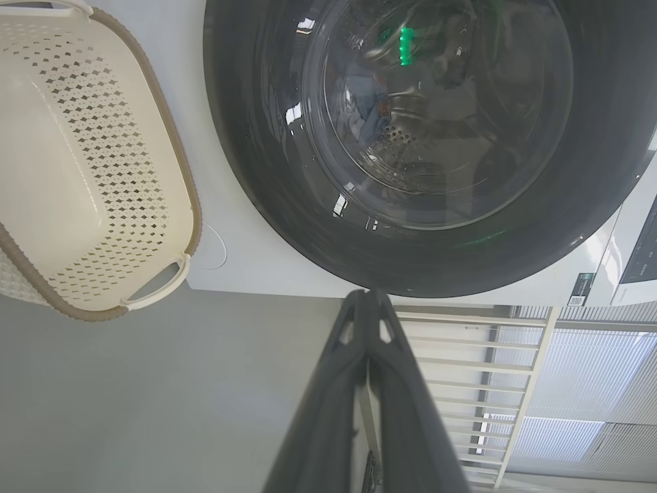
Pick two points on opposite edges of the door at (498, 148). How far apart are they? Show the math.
Actual size ≈ 44.2 cm
Opposite edges: (222, 148), (648, 148)
Size in pixels = 648 − 222 = 426 px
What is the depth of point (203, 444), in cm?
65.3
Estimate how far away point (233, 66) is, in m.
0.33
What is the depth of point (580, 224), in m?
0.37
